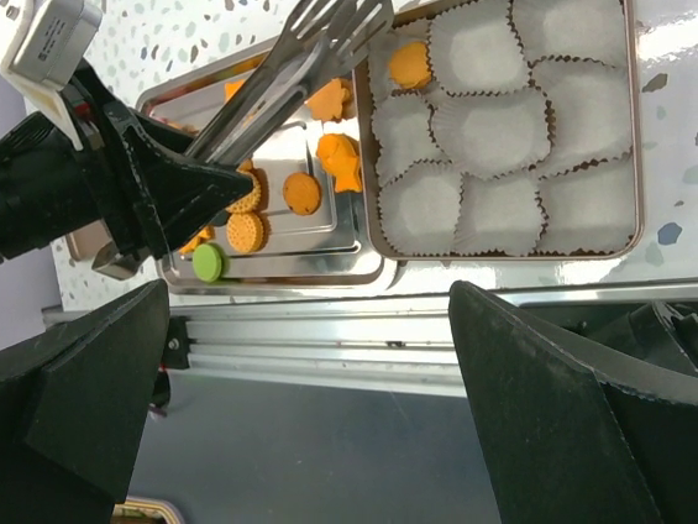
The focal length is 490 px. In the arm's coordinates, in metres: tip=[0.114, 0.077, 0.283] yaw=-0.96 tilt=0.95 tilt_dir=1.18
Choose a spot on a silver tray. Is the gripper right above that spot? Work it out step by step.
Silver tray: pixel (320, 252)
Where the gripper would land: (527, 223)
Offset right in the image ~ -0.196 m
Offset up in the image ~ -0.042 m
Image right, in the arm's axes = (cos(yaw), sin(yaw)) = (cos(-0.96), sin(-0.96)) = (0.574, -0.819)
Image up, in the arm's axes = (-sin(yaw), cos(yaw)) = (0.819, 0.574)
Move = offset right * image right + offset up * image up = -0.196 * (0.574, -0.819) + (-0.042) * (0.819, 0.574) = (-0.147, 0.136) m
New position = tip + move = (0.114, 0.077) + (-0.147, 0.136) = (-0.033, 0.213) m
Distance to move = sqrt((-0.147)**2 + 0.136**2) = 0.200 m
Lined up (within 0.02 m)? 0.200 >= 0.02, so no
